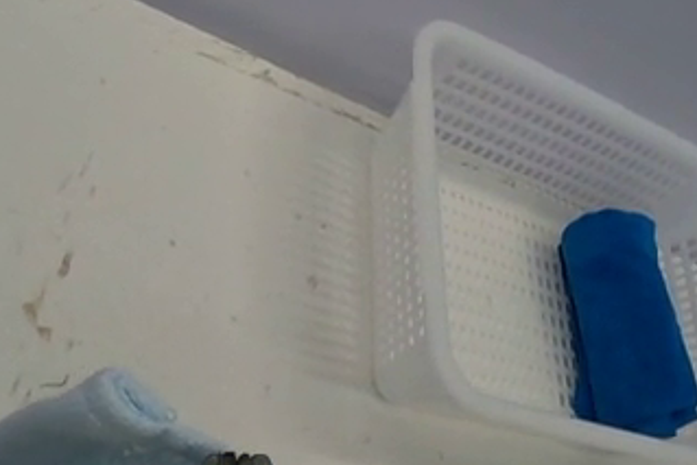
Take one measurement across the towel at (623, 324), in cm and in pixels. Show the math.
True span: about 7.0 cm
Opposite edges: (575, 329), (675, 320)
Span in pixels = sqrt((675 - 575)^2 + (329 - 320)^2) = 100 px
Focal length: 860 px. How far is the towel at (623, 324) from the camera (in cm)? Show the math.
Depth = focal length * true span / span in pixels = 860 * 7.0 / 100 = 60.2 cm
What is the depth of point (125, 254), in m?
0.484
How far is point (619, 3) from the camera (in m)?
0.545
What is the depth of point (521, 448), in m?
0.600
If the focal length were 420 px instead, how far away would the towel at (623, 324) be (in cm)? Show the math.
Depth = focal length * true span / span in pixels = 420 * 7.0 / 100 = 29.4 cm
